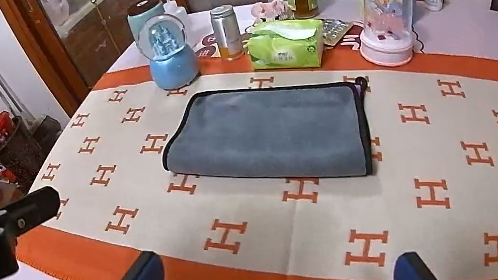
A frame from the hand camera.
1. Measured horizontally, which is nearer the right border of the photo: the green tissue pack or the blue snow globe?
the green tissue pack
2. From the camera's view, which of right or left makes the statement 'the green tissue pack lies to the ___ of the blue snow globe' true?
right
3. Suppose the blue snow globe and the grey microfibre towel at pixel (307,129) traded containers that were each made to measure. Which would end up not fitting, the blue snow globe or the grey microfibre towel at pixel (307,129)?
the grey microfibre towel
